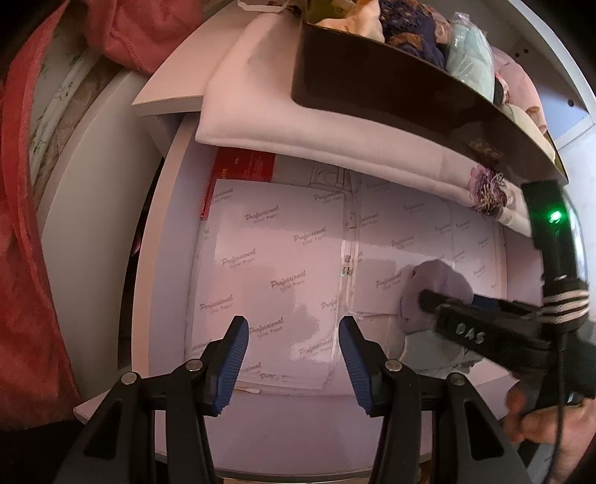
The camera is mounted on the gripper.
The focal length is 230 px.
The white drawer at 156,260 and the point at 235,327 are three inches apart.
Relative to the camera, the cotton swab at 249,389 sits at a depth of seven inches.
Comparing how far the point at 330,69 and the white cloth at 298,130 are from the camera, the nearer is the point at 330,69.
